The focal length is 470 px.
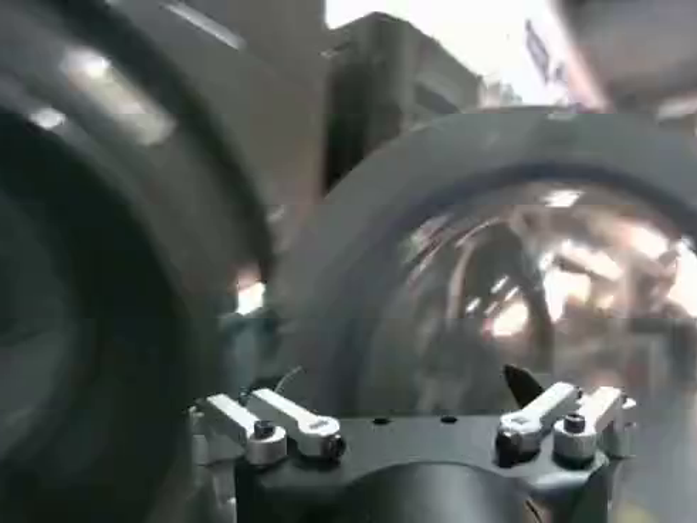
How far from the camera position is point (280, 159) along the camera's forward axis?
0.481 metres

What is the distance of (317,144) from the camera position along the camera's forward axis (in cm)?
52.5

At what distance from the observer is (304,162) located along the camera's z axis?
51.0cm

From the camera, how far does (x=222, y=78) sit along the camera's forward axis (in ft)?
1.398

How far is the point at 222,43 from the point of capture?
0.426m

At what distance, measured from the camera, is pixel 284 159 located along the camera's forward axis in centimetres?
48.5

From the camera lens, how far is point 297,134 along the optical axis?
0.500m

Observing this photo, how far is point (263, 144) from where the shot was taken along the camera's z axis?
463mm
